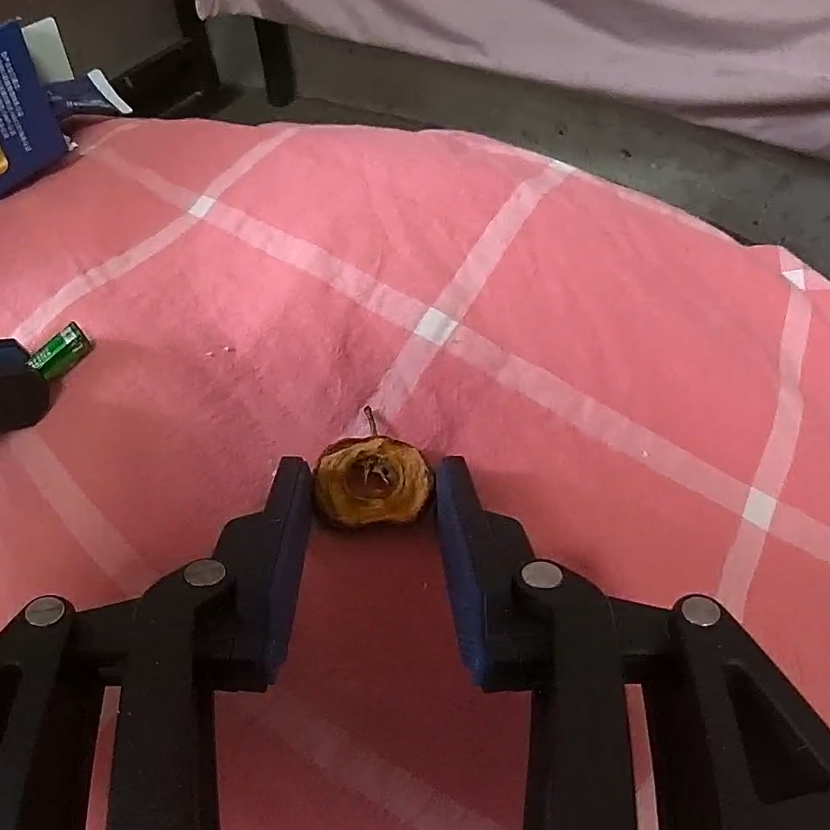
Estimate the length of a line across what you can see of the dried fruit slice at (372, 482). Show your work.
Actual size ≈ 2.0 cm
Opposite edges: (368, 435), (377, 525)
Apparent size = sqrt((377 - 368)^2 + (525 - 435)^2) = 90 px
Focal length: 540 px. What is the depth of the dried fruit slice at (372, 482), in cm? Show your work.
Distance from the camera = focal length * actual size / apparent size = 540 * 2.0 / 90 = 12.0 cm
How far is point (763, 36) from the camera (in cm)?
50.9
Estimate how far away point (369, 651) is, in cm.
9.5
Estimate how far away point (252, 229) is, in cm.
18.0
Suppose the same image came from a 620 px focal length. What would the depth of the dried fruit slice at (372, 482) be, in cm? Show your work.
Distance from the camera = focal length * actual size / apparent size = 620 * 2.0 / 90 = 13.8 cm
